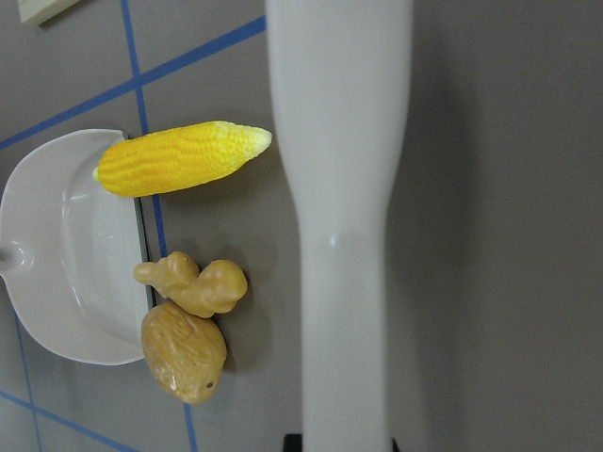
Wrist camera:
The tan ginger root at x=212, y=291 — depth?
34.5cm

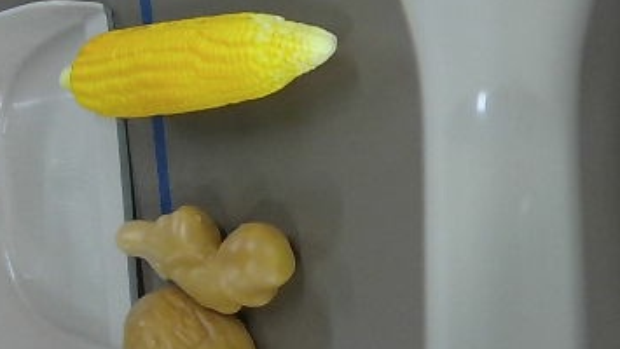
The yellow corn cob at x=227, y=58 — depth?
38.0cm

